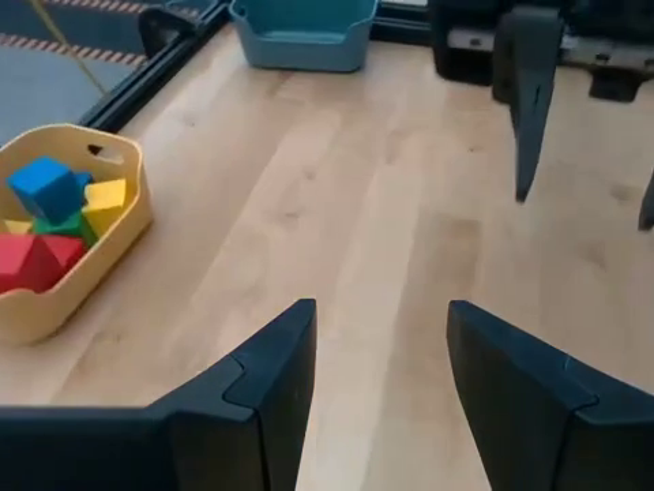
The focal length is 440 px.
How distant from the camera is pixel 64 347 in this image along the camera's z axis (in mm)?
283

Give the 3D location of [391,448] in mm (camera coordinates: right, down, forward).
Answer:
(36, 111, 239)

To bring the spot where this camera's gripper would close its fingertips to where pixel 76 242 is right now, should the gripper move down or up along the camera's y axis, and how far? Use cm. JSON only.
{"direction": "up", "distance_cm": 2.2}

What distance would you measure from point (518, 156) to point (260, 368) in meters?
0.163

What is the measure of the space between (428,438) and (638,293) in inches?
7.37

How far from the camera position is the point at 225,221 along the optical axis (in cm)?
35.2

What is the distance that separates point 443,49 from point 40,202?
26.4cm

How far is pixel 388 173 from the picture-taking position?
15.16 inches

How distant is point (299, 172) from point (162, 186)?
0.117 meters

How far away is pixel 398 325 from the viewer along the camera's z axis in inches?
11.37

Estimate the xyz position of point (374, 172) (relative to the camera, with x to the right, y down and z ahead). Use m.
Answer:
(0.042, -0.064, 0.387)

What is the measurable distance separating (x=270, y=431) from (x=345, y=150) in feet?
1.188

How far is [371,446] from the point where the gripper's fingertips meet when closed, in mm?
160

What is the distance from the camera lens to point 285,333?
8.6cm

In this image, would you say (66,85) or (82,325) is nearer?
(82,325)

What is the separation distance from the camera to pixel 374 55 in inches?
20.57

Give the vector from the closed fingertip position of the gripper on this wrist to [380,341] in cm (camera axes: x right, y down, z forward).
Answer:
(2.1, 4.1, 17.3)

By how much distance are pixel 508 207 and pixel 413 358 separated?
162mm

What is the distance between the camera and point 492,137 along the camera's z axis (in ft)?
1.370

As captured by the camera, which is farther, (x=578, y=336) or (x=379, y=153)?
(x=379, y=153)

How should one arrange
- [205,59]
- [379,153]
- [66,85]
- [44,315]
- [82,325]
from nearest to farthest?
[44,315] → [82,325] → [379,153] → [205,59] → [66,85]

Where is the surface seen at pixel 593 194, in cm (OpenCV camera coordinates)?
(22.7, -4.3, 36.5)

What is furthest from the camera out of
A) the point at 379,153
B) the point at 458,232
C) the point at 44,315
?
the point at 379,153

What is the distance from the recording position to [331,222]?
0.349m

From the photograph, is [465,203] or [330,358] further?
[465,203]

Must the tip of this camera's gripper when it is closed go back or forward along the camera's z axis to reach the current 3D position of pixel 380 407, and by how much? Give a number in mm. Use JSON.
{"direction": "forward", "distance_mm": 145}

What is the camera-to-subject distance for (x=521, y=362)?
0.233ft
